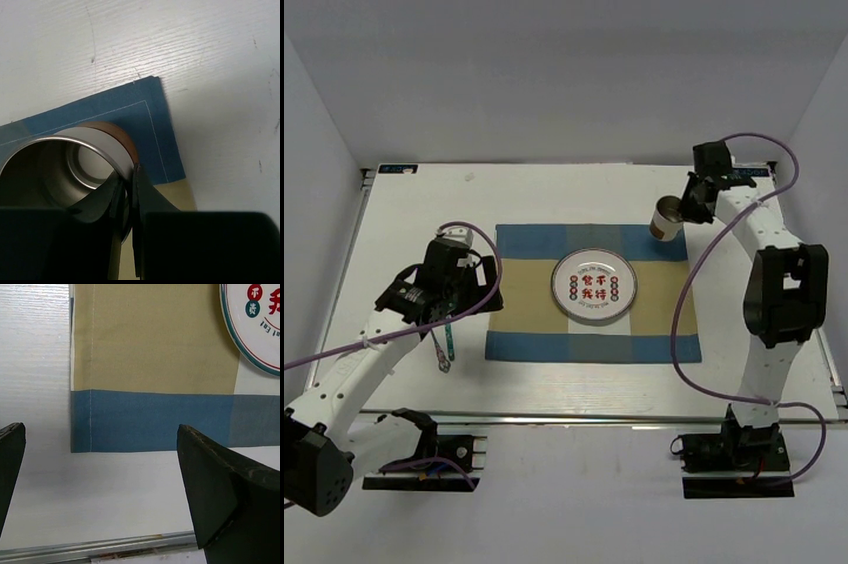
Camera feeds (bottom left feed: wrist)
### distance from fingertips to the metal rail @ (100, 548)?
roughly 9.2in

